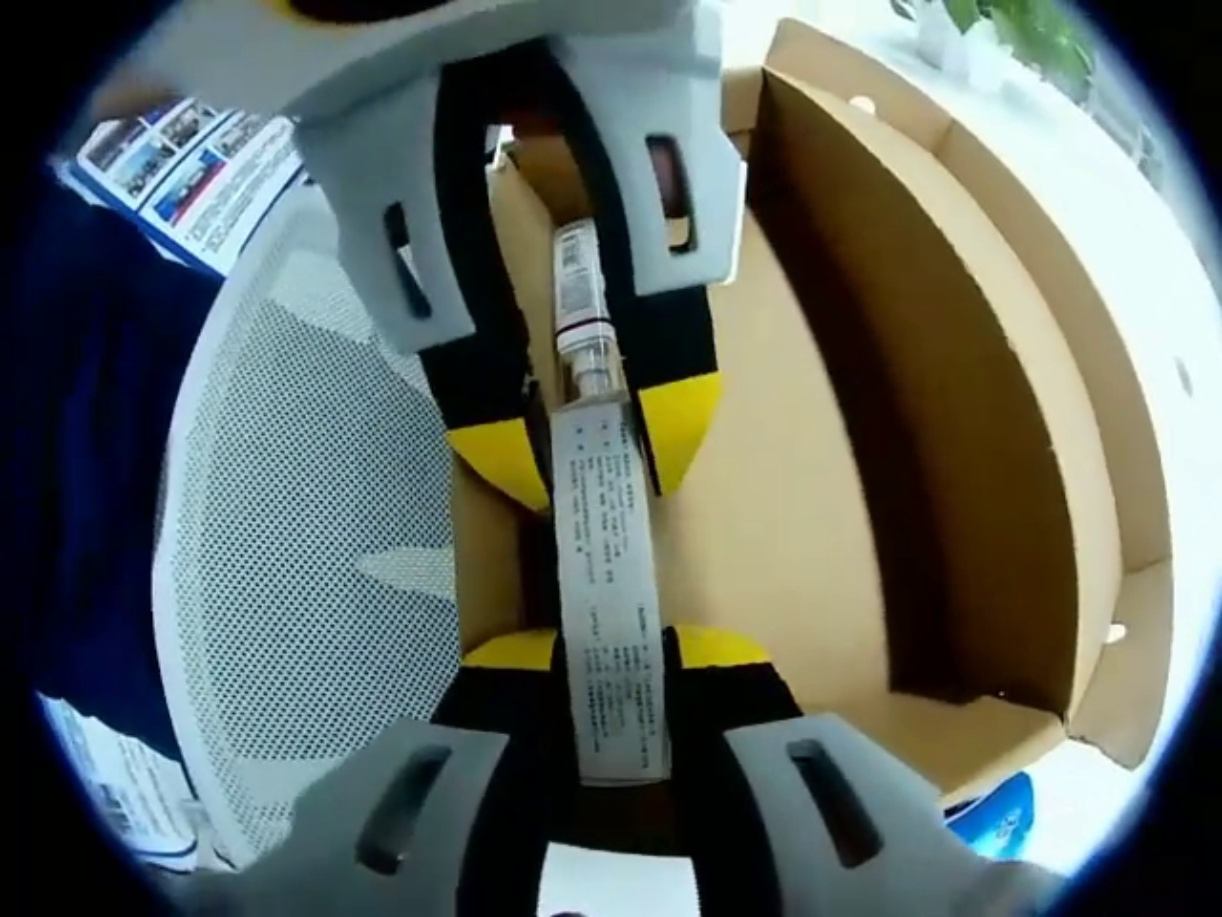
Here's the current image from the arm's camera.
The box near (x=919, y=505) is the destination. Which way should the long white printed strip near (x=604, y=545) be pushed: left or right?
right
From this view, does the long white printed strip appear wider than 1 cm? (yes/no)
yes
